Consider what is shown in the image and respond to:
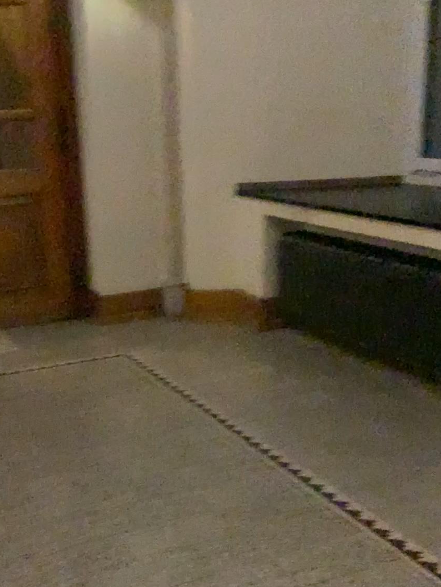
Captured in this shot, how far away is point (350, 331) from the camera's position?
16.2 feet

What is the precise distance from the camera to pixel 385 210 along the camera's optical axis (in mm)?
4740

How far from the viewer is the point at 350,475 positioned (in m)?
3.36

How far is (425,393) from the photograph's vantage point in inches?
168

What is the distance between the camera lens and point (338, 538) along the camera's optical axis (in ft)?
9.42

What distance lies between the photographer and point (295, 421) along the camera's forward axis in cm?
394

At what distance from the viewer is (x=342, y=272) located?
16.1 ft

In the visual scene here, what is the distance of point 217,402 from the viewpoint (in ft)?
13.7

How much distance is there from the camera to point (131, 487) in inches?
129

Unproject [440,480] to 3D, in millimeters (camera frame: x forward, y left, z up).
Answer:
(3305, -874, -742)
